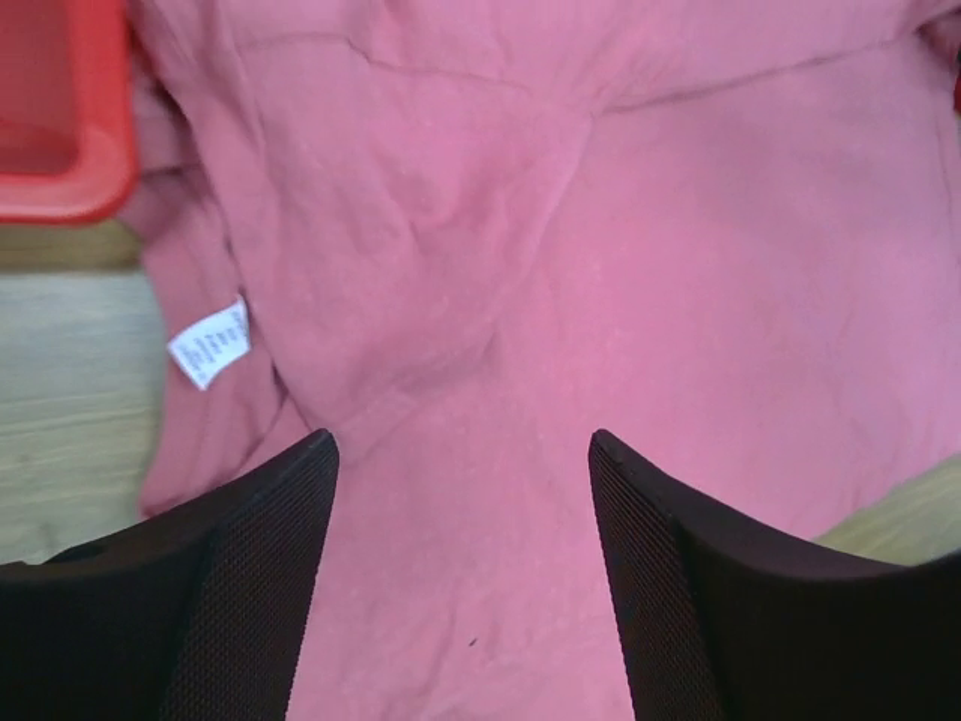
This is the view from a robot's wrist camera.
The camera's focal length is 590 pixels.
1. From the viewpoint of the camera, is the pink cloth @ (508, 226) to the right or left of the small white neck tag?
right
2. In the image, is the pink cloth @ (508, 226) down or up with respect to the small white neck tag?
up
